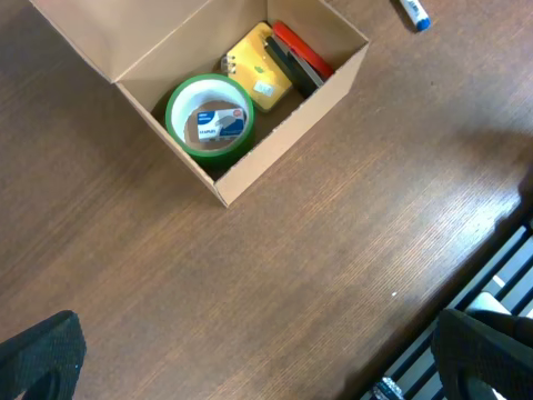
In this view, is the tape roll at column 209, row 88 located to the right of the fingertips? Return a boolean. False
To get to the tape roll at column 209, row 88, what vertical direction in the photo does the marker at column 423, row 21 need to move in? Down
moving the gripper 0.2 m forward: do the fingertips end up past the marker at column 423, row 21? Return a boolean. False
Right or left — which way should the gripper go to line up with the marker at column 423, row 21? Right
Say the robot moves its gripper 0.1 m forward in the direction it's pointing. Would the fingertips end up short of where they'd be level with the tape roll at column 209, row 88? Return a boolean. True
